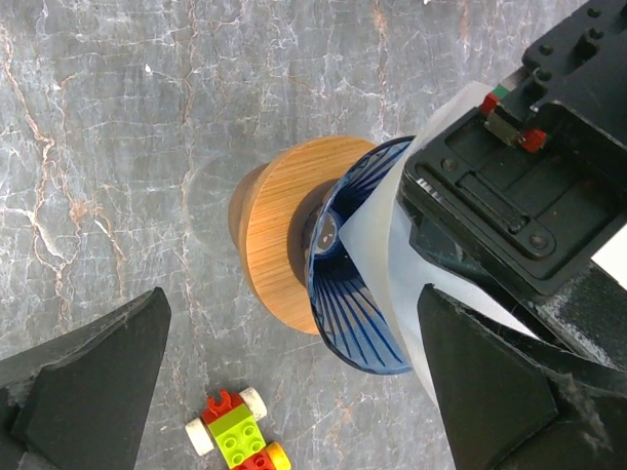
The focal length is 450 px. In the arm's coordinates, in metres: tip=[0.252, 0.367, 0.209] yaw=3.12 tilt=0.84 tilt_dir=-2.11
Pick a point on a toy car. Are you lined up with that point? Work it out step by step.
Toy car: pixel (259, 462)
Going straight down, the gripper lands at: (162, 226)
Offset right in the image ~ 0.062 m
Offset up in the image ~ -0.197 m
Image right, in the arm's axes = (cos(yaw), sin(yaw)) = (cos(3.12), sin(3.12)) = (-1.000, 0.022)
Image up, in the arm's axes = (-sin(yaw), cos(yaw)) = (-0.022, -1.000)
Move = offset right * image right + offset up * image up = 0.062 * (-1.000, 0.022) + (-0.197) * (-0.022, -1.000) = (-0.058, 0.198) m
Goal = tip + move = (0.252, 0.367) + (-0.058, 0.198) = (0.194, 0.565) m
Distance to move = sqrt((-0.058)**2 + 0.198**2) = 0.206 m
Lined up (within 0.02 m)? 0.206 >= 0.02, so no
